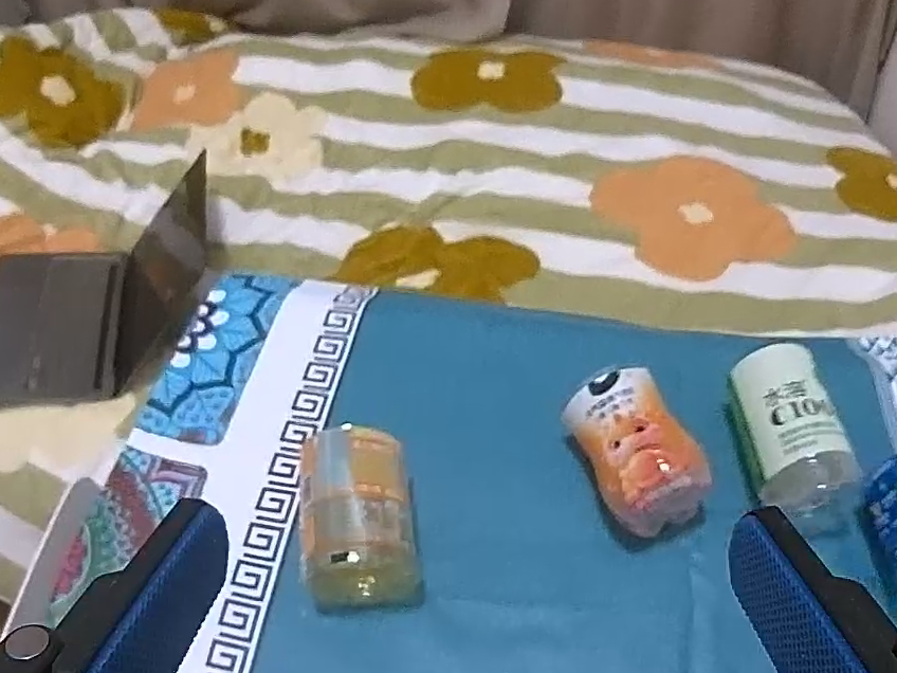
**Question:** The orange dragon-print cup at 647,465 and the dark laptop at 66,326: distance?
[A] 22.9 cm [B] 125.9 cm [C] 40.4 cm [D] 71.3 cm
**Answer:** [D]

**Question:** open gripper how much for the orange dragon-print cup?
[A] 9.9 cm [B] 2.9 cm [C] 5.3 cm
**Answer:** [C]

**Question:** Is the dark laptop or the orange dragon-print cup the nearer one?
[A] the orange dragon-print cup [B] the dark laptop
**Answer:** [A]

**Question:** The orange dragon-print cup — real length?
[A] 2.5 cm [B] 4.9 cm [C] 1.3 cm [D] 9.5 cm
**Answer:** [D]

